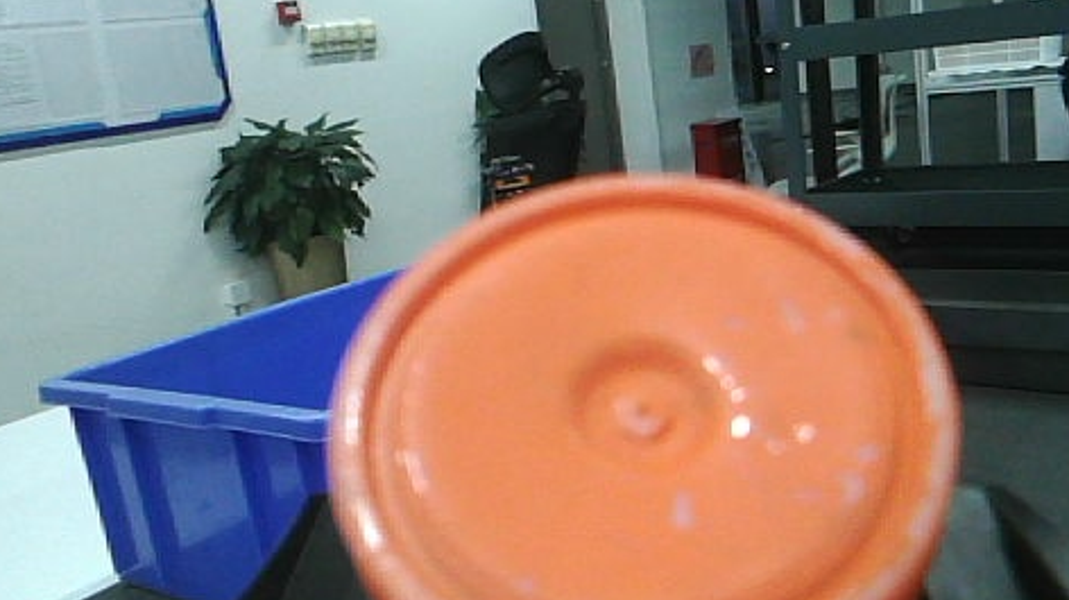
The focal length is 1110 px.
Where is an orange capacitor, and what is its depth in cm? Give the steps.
Pixel: (644, 451)
Edges: (336, 509), (945, 509)
Size in the image = 945 - 336 = 609 px
Physical size: about 4.5 cm
Distance from the camera = focal length * physical size / size in the image = 1110 * 4.5 / 609 = 8.2 cm
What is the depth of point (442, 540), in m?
0.080
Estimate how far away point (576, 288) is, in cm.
9.3
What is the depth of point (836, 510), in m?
0.080
